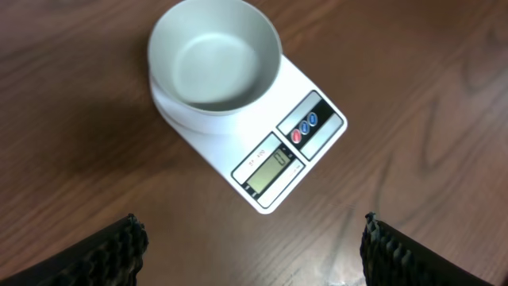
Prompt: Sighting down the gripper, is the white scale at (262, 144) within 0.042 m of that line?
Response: No.

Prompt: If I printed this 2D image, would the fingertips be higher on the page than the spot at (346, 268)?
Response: Yes.

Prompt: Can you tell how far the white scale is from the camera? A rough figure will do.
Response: 0.28 m.

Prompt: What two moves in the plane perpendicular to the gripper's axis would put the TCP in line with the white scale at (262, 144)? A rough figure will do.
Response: Right 0.01 m, down 0.05 m.

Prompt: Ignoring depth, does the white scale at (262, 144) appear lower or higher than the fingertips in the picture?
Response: Higher.

